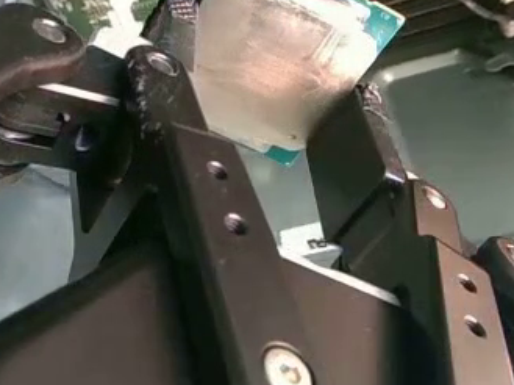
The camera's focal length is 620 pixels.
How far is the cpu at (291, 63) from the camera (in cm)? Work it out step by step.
Actual size ≈ 4.0 cm
Edges: (197, 14), (344, 91)
Apparent size = √((344 - 197)² + (91 - 14)²) = 166 px
Depth = focal length · actual size / apparent size = 620 · 4.0 / 166 = 14.9 cm
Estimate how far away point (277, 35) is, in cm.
14.1
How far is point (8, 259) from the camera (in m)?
0.317
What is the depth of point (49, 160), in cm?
10.4
